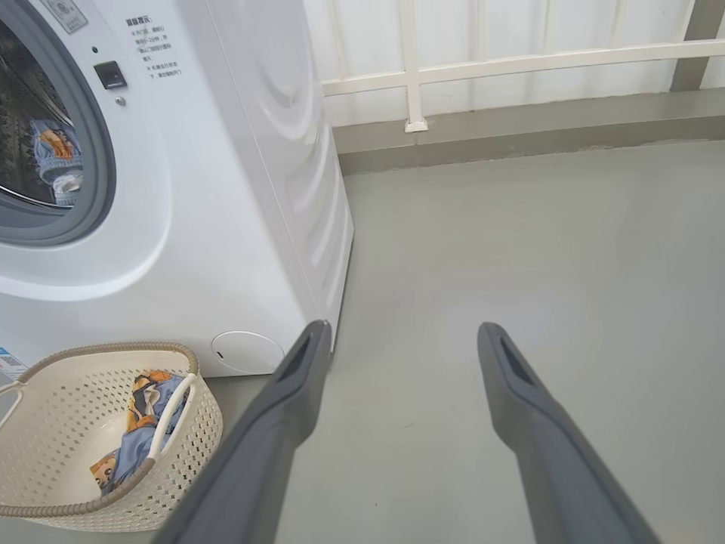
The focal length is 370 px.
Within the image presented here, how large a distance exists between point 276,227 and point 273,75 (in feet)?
0.615

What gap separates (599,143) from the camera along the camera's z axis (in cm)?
97.4

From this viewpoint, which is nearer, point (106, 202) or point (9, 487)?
point (106, 202)

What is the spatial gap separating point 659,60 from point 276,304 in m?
1.237

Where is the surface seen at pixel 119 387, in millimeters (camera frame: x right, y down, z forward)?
(-370, 176, 584)

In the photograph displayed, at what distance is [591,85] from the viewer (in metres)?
1.095

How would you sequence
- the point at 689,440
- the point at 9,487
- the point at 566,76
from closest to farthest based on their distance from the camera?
the point at 689,440 < the point at 9,487 < the point at 566,76

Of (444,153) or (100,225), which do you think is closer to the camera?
(100,225)

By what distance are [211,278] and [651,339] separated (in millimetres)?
616

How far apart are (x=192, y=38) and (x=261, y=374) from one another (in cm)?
47.2

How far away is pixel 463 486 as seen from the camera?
41.8 centimetres

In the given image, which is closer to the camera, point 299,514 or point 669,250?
point 299,514

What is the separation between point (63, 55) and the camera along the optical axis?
32.6 centimetres

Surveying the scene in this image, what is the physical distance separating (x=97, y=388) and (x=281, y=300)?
35.5 centimetres

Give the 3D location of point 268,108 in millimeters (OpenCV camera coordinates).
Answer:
(-107, -187, 428)

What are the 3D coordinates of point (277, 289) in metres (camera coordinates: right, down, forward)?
(-0.104, 0.022, 0.464)

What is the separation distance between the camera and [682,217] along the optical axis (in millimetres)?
696

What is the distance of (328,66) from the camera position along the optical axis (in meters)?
1.043

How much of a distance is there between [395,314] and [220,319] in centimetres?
29.1

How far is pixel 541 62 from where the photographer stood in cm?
98.3

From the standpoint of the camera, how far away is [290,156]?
485 millimetres

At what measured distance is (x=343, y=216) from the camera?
0.750m

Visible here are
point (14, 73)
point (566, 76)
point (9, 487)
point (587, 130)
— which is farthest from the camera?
point (566, 76)
